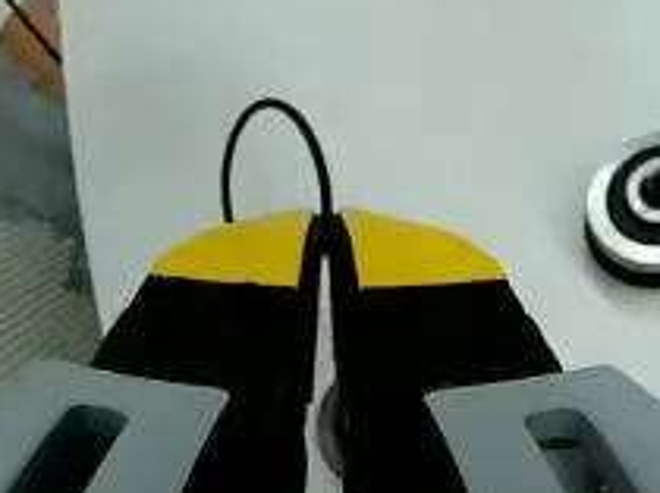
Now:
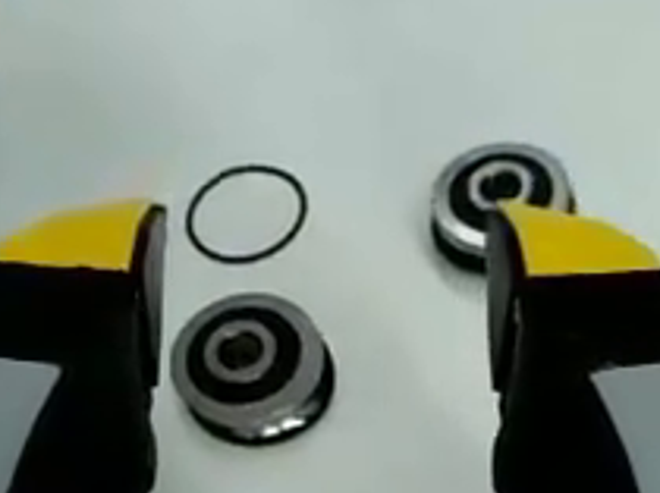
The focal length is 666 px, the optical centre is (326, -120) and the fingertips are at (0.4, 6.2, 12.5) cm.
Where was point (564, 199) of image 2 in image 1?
out of view
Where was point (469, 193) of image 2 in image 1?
[628, 196]
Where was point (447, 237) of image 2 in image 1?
[603, 248]
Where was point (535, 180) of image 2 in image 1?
out of view
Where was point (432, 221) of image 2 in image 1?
[585, 229]
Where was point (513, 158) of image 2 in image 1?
out of view
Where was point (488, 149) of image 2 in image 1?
[643, 141]
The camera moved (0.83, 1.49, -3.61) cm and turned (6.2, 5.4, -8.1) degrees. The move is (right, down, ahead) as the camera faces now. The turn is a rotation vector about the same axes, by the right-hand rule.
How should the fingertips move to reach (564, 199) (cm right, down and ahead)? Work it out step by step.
Match in image 1: out of view, so can't triangulate
Depth by eye ≈ 16.7 cm
Right of the camera ≈ 6.8 cm
Down from the camera ≈ 9.2 cm
Offset = (right, down, depth) - fingertips = (6.8, 9.2, 16.7) - (0.4, 6.2, 12.5) = (6.4, 3.0, 4.2) cm
Would the fingertips close on that exact spot? no
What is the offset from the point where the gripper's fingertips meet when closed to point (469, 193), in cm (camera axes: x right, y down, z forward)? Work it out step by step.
Match in image 1: (628, 196)
Lens distortion: too large to triangulate
Depth by eye ≈ 17.6 cm
Right of the camera ≈ 4.2 cm
Down from the camera ≈ 9.1 cm
Offset = (right, down, depth) - fingertips = (4.2, 9.1, 17.6) - (0.4, 6.2, 12.5) = (3.8, 2.9, 5.1) cm
Would the fingertips close on that exact spot? no
